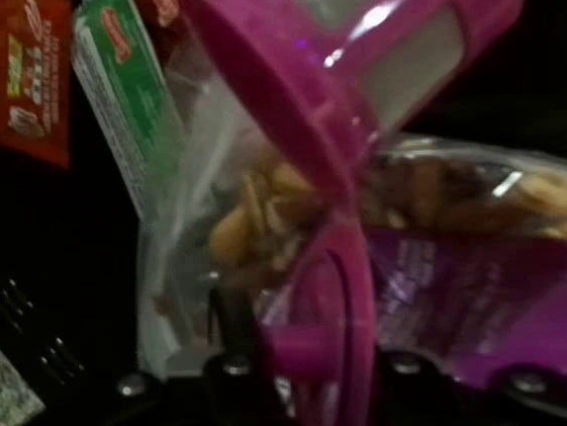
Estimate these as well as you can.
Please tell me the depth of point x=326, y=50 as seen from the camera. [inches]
6 in
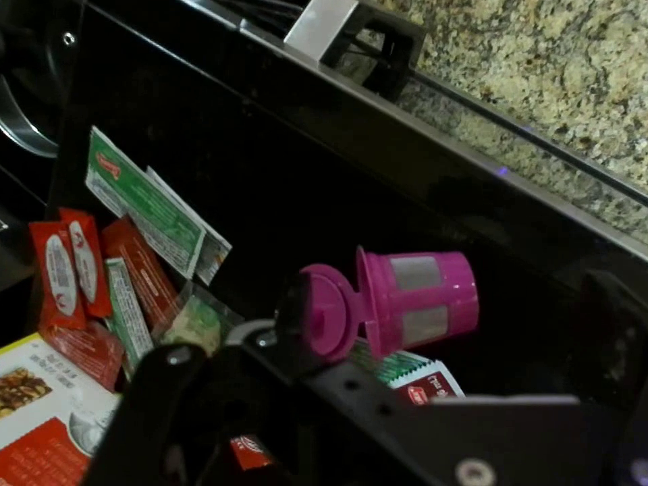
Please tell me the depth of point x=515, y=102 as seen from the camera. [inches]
18 in
